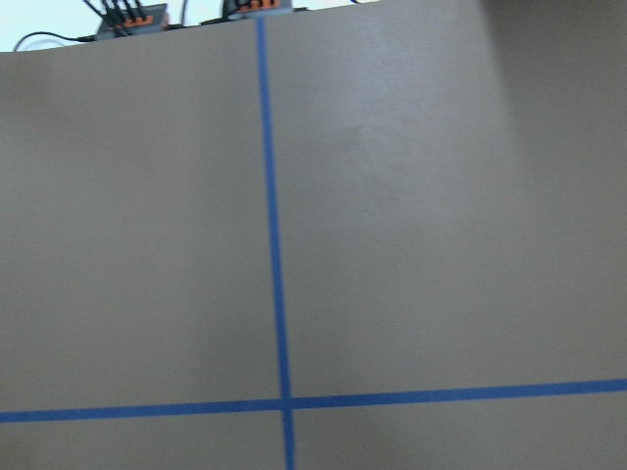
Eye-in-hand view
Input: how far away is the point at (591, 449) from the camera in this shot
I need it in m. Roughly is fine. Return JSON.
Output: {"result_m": 0.39}
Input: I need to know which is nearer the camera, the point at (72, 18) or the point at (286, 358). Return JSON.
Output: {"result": "point at (286, 358)"}
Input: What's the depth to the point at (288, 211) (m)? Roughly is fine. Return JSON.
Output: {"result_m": 0.45}
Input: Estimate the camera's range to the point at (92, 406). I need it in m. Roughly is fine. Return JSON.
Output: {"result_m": 0.44}
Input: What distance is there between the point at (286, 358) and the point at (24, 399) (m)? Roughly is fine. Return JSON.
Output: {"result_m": 0.27}
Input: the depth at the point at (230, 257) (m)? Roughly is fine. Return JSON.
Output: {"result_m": 0.45}
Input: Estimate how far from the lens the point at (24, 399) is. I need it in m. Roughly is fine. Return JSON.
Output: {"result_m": 0.45}
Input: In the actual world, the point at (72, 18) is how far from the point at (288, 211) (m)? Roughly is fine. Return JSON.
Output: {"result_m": 0.48}
